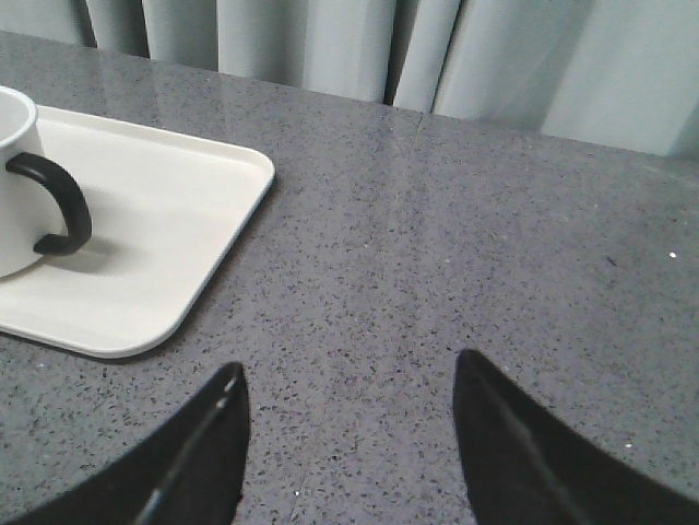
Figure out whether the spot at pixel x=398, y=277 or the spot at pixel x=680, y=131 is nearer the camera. spot at pixel x=398, y=277
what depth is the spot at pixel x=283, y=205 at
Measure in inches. 16.4
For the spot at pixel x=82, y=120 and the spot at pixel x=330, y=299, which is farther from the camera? spot at pixel x=82, y=120
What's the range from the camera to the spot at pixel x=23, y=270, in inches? 13.3
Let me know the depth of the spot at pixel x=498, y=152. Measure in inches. 20.0
